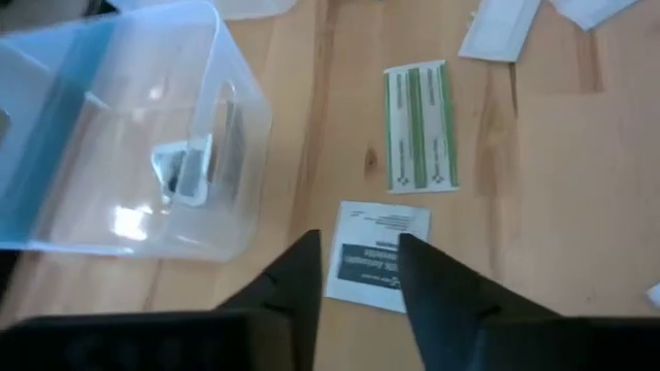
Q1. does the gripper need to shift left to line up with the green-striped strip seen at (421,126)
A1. No.

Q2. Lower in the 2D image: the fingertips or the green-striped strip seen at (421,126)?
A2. The fingertips.

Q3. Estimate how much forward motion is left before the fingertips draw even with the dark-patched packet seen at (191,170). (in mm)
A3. 49 mm.

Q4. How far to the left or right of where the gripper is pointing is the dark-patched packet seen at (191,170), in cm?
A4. Left: 7.5 cm.

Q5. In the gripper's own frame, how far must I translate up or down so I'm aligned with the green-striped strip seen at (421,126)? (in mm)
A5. Up: 21 mm.

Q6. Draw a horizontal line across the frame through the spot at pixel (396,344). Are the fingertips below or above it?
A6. Above.

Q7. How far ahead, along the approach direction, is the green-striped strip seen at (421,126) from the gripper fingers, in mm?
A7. 111 mm.

